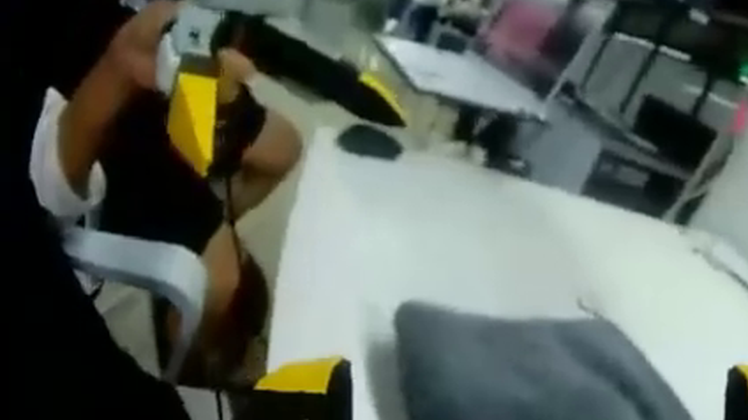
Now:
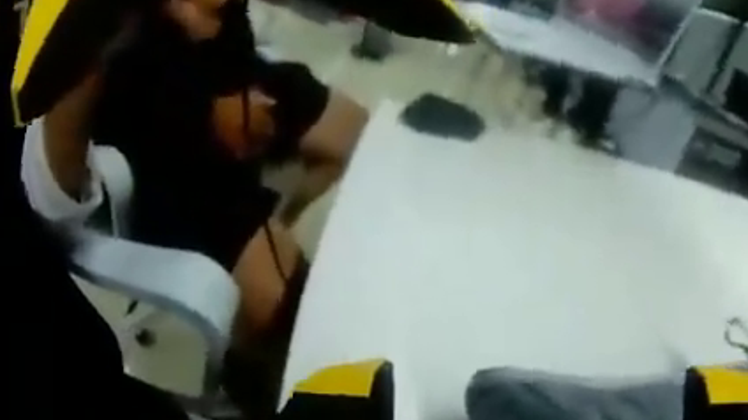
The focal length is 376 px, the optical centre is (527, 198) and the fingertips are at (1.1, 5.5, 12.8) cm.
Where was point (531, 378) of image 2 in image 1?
[447, 308]
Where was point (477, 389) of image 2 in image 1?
[404, 313]
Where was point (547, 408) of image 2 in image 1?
[462, 333]
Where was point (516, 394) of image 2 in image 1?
[432, 319]
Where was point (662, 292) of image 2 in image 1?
[539, 278]
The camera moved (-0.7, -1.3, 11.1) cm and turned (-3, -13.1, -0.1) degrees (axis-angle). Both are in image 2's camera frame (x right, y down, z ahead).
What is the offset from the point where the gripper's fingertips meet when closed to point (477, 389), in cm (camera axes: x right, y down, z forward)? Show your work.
Same point in image 1: (404, 313)
Lens distortion: significant, but it mostly cancels in the depth
Corrected for the turn = (404, 313) rotated by (3, 13.1, 0.1) degrees = (495, 287)
Parallax in y = 287 - 389 = -102 px
Pixels from centre = 287 - 198 = 89 px
Depth = (focal length * move down - pixels from centre * move ahead) / parallax = (376 * (-1.3) - 89 * 11.1) / (-102) = (-488.8 - 987.9) / (-102) = -1476.7 / (-102) = 14.5 cm
Right of the camera ~ -2.2 cm
Down from the camera ~ 8.2 cm
Offset = (right, down, depth) - fingertips = (-2.2, 8.2, 14.5) - (1.1, 5.5, 12.8) = (-3.3, 2.7, 1.7) cm
Between the fingers? no
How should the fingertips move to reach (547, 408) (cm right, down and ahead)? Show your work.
Same point in image 1: (462, 333)
Lens distortion: too large to triangulate
Estimated depth ~ 13.3 cm
Right of the camera ~ 0.8 cm
Down from the camera ~ 8.4 cm
Offset = (right, down, depth) - fingertips = (0.8, 8.4, 13.3) - (1.1, 5.5, 12.8) = (-0.3, 2.9, 0.5) cm
Between the fingers? no
